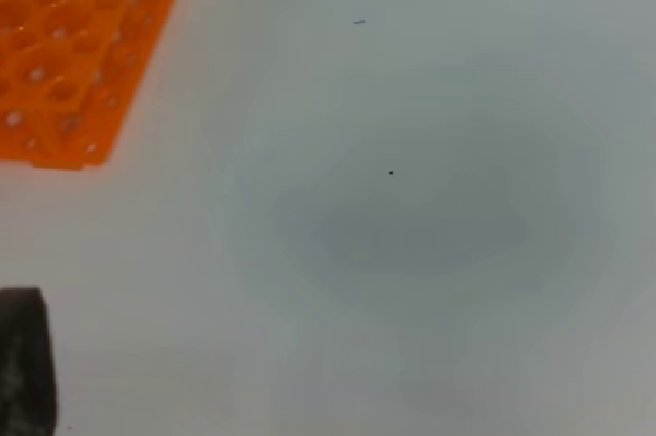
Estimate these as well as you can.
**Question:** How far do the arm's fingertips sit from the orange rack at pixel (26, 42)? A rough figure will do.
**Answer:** About 412 millimeters

